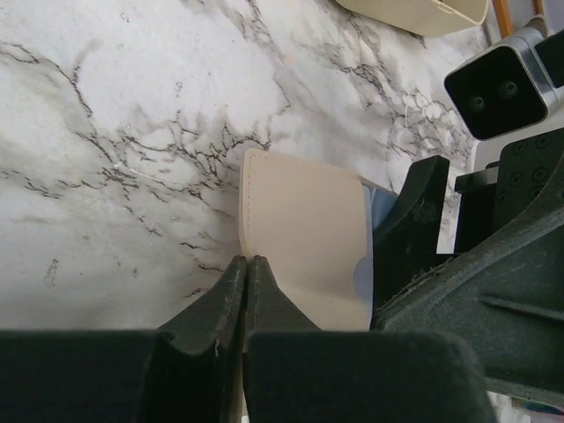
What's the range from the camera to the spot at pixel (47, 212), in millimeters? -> Approximately 123 mm.
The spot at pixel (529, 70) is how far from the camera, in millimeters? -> Approximately 178 mm.
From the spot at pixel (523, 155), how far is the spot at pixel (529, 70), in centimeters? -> Approximately 4.1 cm.
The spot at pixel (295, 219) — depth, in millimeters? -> Approximately 163 mm.
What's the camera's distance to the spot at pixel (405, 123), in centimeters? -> Approximately 30.9 cm.
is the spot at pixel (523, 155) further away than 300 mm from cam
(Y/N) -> N.
